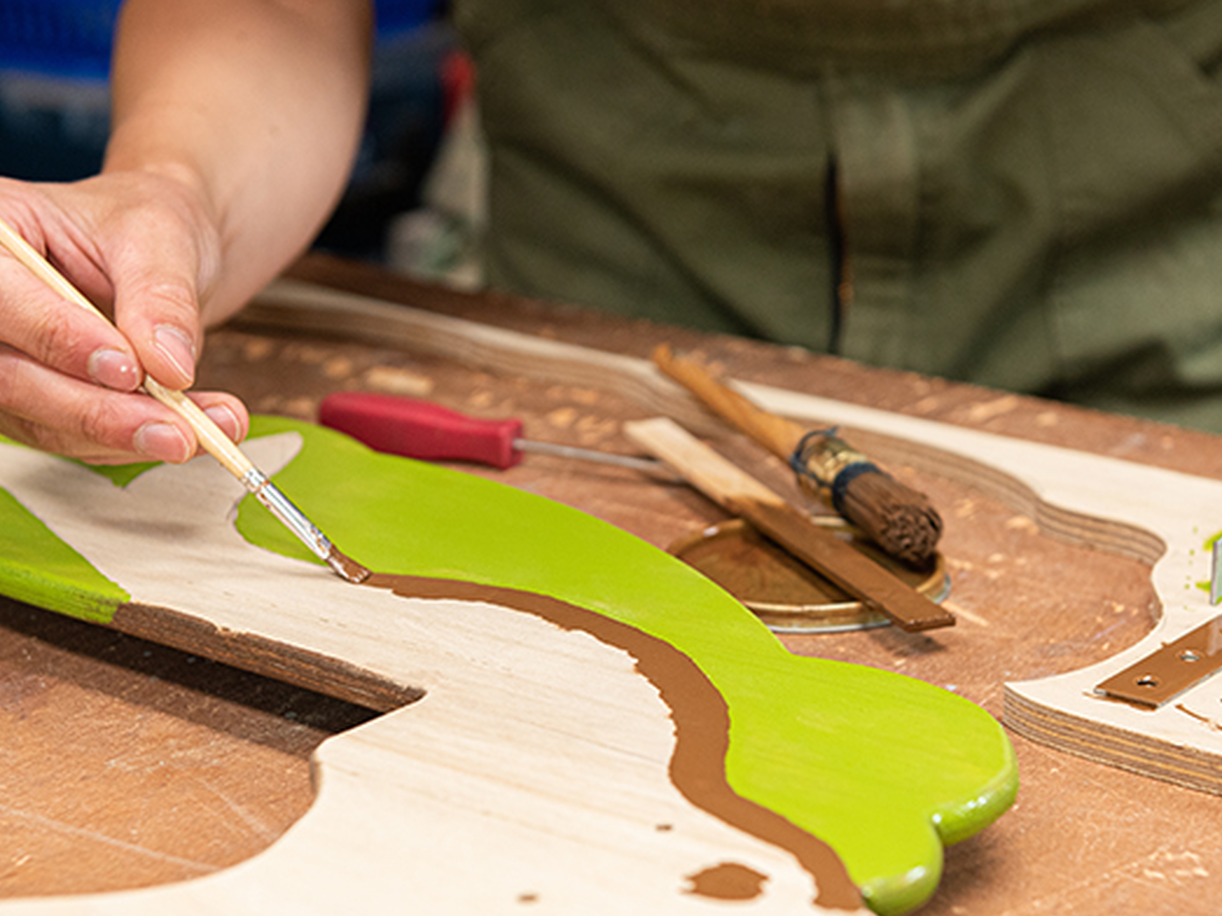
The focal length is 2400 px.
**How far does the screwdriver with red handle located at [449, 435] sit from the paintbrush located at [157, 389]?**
157 mm.

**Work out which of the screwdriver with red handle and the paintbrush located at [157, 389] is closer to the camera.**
The paintbrush.

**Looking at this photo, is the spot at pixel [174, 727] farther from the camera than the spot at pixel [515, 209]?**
No.

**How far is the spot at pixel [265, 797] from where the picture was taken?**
683 mm.

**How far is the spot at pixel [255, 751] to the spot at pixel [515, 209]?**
488 mm.

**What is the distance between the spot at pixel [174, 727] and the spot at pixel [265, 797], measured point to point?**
52 mm.

